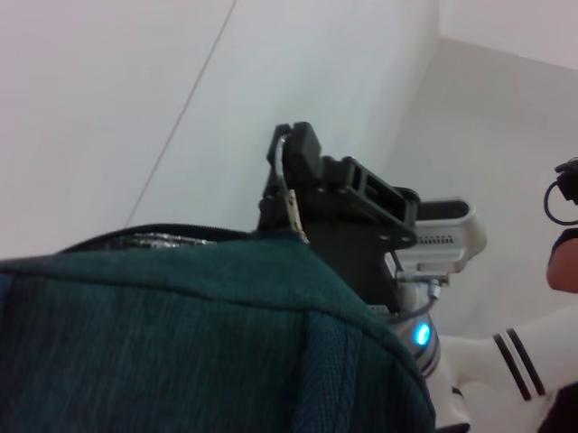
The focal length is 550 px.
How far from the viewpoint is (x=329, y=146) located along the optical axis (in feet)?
3.723

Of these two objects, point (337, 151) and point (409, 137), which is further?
point (409, 137)

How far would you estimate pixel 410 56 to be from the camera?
1407 millimetres

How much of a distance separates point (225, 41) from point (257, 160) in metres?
0.236

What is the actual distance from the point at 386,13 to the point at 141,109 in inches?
27.95

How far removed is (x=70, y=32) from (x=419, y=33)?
1.106 m

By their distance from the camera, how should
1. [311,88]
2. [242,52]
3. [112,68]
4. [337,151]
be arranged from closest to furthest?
1. [112,68]
2. [242,52]
3. [311,88]
4. [337,151]

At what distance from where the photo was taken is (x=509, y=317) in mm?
1457

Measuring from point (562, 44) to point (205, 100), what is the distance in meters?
1.216

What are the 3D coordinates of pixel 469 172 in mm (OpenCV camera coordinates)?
(517, -129, 1539)

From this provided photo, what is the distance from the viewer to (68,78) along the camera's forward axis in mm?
493

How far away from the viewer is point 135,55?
55.4 cm

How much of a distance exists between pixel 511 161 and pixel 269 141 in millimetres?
911

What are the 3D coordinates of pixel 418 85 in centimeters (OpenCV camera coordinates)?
(38.9, -38.6, 159.4)

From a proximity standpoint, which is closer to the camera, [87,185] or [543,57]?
[87,185]

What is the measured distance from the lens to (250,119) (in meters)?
0.804

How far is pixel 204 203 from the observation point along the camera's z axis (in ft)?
2.561

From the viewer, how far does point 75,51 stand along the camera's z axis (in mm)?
490

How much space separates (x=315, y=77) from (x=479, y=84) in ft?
2.682

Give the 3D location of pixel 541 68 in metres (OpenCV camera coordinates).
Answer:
(0.716, -0.420, 1.543)

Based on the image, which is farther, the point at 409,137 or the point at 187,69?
the point at 409,137

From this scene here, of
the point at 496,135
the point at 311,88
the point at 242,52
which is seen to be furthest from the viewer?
the point at 496,135

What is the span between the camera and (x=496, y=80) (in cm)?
156.4
